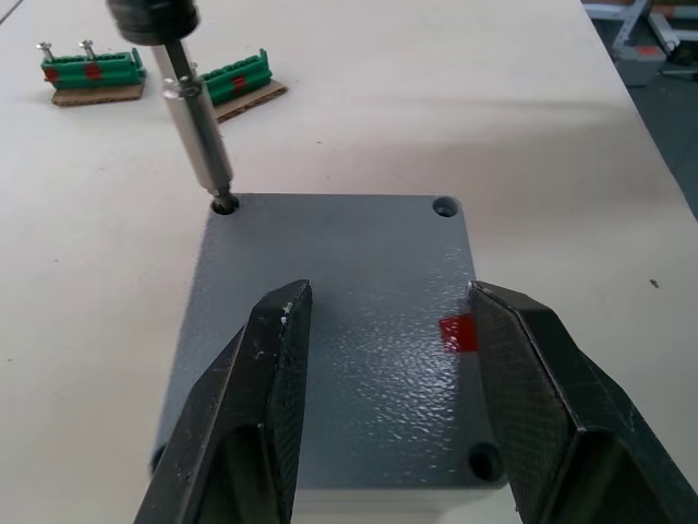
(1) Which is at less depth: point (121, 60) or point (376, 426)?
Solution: Point (376, 426)
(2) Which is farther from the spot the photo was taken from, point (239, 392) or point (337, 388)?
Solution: Point (337, 388)
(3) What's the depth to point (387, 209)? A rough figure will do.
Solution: Approx. 12 cm
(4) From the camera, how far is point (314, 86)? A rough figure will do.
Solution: Approx. 24 cm
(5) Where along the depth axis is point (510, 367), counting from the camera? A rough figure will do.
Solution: Approx. 7 cm
